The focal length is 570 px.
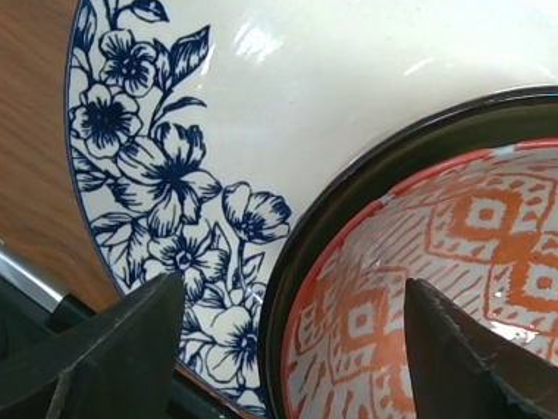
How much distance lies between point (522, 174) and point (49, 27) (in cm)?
19.5

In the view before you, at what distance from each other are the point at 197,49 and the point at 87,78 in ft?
0.11

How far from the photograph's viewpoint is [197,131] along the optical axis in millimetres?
191

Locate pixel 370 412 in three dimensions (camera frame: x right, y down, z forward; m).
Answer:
(0.027, 0.060, 0.167)

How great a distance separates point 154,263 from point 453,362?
0.421ft

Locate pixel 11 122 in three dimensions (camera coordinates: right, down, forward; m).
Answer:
(-0.115, -0.037, 0.253)

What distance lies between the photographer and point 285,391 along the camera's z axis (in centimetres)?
14.0

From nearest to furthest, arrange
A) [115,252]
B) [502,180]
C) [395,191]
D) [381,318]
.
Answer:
[395,191], [502,180], [381,318], [115,252]

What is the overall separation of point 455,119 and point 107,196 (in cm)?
12.1

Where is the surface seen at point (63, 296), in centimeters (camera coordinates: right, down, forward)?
(-9.7, 3.9, 26.6)

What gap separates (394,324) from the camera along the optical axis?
0.572 feet

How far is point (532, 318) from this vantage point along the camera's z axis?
0.17 metres

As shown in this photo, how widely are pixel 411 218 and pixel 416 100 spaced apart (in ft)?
0.14

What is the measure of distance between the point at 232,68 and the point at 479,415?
0.441 feet

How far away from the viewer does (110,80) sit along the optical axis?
7.09 inches

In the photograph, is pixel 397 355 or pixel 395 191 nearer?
pixel 395 191

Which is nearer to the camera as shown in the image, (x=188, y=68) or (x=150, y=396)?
(x=150, y=396)

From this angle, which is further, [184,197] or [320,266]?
[184,197]

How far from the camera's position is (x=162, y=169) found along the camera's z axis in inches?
7.65

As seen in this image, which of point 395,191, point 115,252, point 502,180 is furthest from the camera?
point 115,252

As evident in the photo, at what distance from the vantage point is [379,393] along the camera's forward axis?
172mm

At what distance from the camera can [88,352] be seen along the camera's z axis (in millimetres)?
97

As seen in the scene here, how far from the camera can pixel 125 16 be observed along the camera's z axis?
0.17 meters
